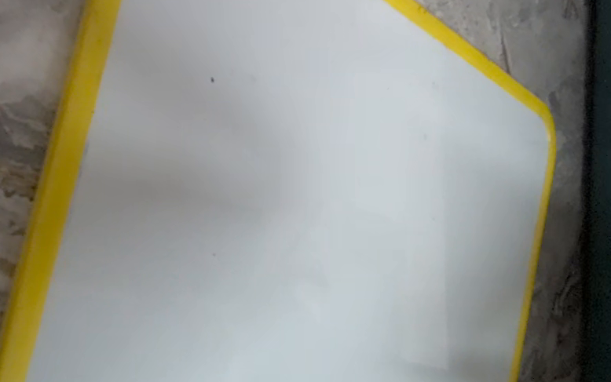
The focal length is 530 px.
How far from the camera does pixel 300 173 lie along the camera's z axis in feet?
0.463

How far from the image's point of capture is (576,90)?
0.261 metres

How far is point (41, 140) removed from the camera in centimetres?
9.2

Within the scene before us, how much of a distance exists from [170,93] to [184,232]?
2.9 cm

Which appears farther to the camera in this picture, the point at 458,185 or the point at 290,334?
the point at 458,185

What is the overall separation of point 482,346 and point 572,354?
0.306 feet

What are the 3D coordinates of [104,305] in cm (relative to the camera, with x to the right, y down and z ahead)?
(-4.2, 2.2, 10.5)

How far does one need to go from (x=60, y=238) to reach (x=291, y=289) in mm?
66

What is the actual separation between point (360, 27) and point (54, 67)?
8.9 cm

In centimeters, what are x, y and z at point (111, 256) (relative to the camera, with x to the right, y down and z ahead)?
(-4.0, 1.3, 10.5)

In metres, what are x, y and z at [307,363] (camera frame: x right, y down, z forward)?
(-0.001, 0.044, 0.152)

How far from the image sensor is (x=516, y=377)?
0.247m

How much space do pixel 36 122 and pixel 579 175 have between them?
9.91 inches

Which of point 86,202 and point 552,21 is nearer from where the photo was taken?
point 86,202

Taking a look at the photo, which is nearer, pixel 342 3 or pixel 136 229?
pixel 136 229

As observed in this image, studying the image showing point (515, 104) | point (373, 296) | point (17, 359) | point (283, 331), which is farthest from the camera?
point (515, 104)

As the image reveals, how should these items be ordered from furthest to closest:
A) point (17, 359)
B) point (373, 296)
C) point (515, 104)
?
point (515, 104) > point (373, 296) > point (17, 359)

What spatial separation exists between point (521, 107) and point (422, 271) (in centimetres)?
8.3

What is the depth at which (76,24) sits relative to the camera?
9.3cm

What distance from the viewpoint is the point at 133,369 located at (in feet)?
0.367

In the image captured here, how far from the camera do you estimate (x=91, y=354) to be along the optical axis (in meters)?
0.104

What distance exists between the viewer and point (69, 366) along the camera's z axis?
0.101 metres

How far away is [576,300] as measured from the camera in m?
0.286
